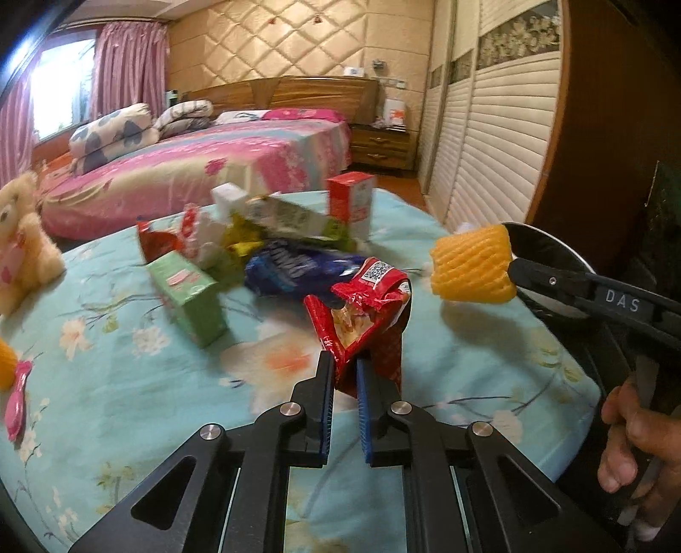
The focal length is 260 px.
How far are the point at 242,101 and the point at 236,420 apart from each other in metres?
2.661

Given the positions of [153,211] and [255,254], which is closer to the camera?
[255,254]

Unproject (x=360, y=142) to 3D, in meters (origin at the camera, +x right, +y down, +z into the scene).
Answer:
(0.127, -1.225, 1.934)

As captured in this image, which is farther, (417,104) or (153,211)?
(417,104)

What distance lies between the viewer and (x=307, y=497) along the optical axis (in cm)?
10.3

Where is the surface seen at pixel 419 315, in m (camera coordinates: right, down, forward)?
(0.063, 0.019, 0.218)

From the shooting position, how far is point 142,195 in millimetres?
593

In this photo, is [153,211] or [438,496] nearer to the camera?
[438,496]

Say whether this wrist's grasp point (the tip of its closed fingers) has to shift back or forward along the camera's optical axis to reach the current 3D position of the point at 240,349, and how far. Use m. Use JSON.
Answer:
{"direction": "forward", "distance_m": 0.043}

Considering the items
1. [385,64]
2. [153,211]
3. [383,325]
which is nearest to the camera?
[383,325]

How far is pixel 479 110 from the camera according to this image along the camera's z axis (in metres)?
0.767

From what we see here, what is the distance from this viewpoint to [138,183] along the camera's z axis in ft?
1.880

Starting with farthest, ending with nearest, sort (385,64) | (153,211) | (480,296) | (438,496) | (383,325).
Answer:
(385,64), (153,211), (480,296), (383,325), (438,496)

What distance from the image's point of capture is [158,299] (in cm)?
19.6

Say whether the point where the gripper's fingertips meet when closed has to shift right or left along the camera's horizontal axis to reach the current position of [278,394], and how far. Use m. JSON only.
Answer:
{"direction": "left", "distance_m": 0.039}

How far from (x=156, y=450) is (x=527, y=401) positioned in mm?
243

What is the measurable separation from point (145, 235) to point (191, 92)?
112.11 inches

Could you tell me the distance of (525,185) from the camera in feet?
1.710

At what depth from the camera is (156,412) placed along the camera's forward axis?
124 mm

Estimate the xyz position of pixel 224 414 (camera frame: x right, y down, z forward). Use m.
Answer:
(-0.070, 0.071, 0.134)

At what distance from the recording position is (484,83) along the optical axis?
0.662 meters

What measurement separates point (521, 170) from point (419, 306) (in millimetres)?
602

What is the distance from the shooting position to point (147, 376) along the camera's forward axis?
141 millimetres

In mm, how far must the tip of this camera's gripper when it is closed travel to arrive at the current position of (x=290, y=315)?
82

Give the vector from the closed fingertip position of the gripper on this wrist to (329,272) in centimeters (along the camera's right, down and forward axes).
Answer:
(-1.1, -4.9, 5.8)

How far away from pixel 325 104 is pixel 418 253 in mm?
2188

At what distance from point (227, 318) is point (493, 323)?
22.3 cm
